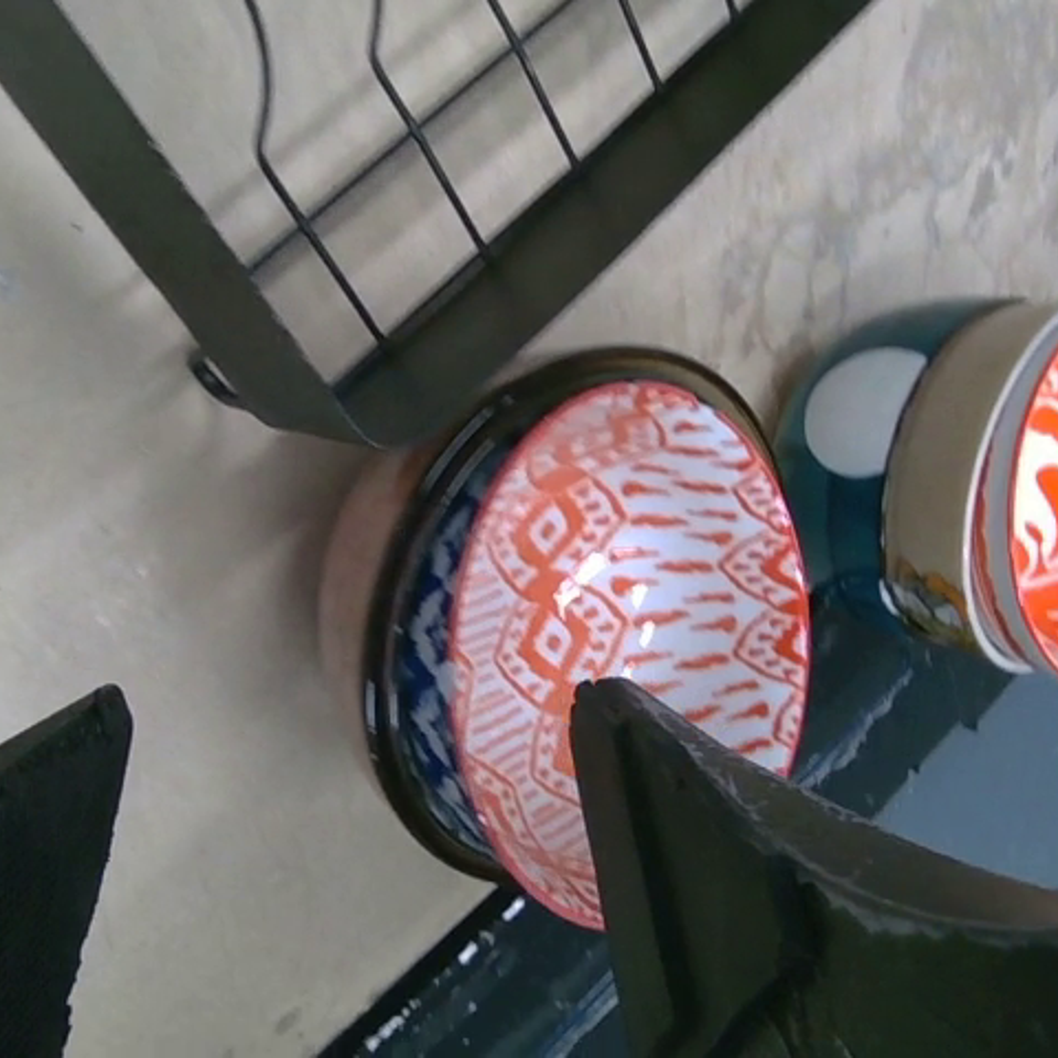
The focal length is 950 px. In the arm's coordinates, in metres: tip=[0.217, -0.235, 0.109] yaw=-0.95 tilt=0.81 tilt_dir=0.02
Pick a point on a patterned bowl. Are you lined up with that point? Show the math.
Patterned bowl: pixel (693, 560)
Where the gripper would land if it went straight down: (174, 572)
Error right in the picture ≈ 0.116 m
Error up in the picture ≈ 0.002 m
Picture right, in the arm's axes = (cos(yaw), sin(yaw)) = (cos(-0.95), sin(-0.95)) = (0.582, -0.813)
Picture up, in the arm's axes = (-sin(yaw), cos(yaw)) = (0.813, 0.582)
Move = error right · picture right + error up · picture up = 0.116 · (0.582, -0.813) + 0.002 · (0.813, 0.582) = (0.069, -0.093) m
New position = tip + move = (0.217, -0.235) + (0.069, -0.093) = (0.286, -0.328) m
Distance to move = √(0.069² + (-0.093)²) = 0.116 m
Lined up (within 0.02 m)? 0.116 ≥ 0.02, so no
